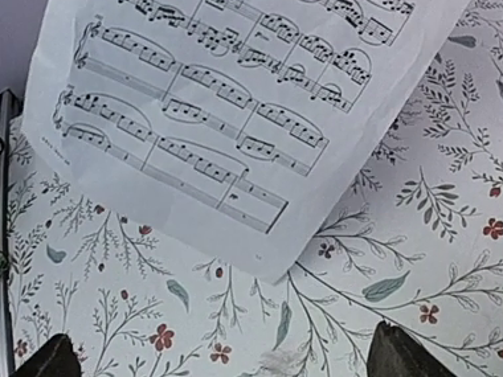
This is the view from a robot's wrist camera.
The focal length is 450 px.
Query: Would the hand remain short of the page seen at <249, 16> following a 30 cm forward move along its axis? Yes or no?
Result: No.
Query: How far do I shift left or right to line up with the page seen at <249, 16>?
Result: 1.4 cm to the right.
